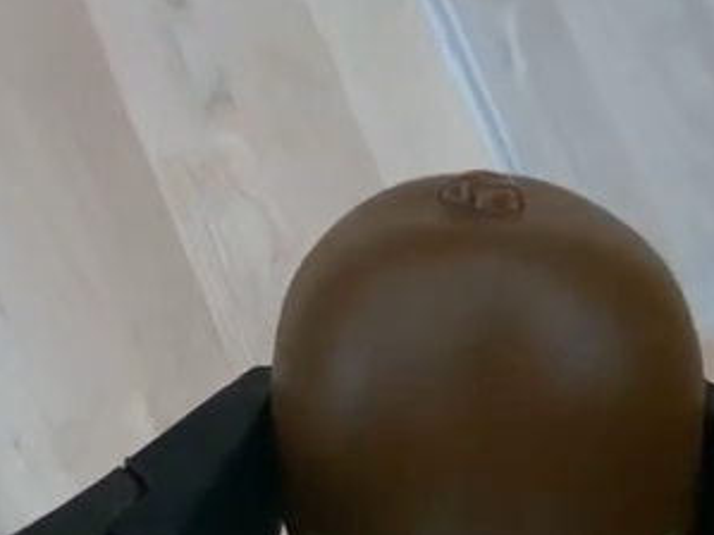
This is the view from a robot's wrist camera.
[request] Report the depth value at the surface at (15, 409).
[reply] 37.3 centimetres.
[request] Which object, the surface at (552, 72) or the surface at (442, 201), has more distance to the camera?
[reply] The surface at (552, 72).
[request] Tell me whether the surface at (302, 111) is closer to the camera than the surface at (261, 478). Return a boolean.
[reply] False
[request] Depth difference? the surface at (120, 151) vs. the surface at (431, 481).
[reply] 28.1 centimetres.
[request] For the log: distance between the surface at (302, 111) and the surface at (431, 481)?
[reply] 27.6 centimetres.
